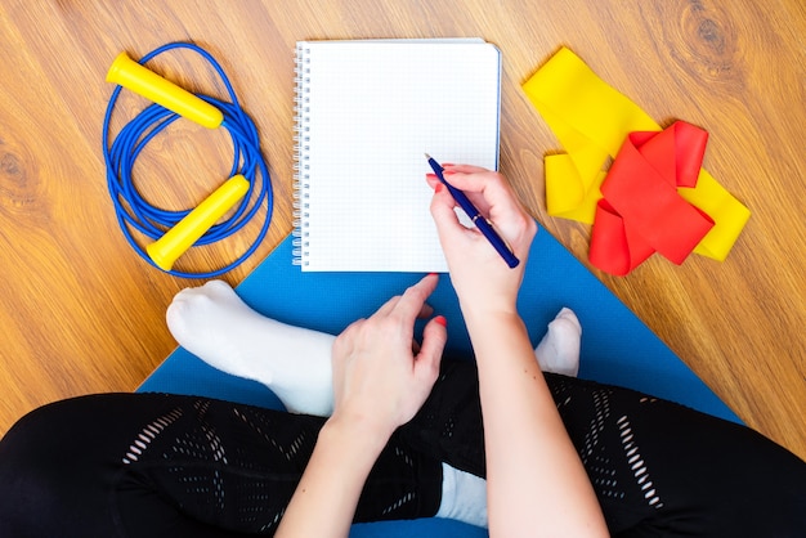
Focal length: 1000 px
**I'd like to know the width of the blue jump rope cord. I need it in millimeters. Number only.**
153

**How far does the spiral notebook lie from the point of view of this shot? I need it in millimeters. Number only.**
910

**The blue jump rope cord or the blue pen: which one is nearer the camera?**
blue pen

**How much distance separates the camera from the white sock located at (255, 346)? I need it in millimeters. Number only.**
906

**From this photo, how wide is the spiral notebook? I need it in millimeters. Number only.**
190

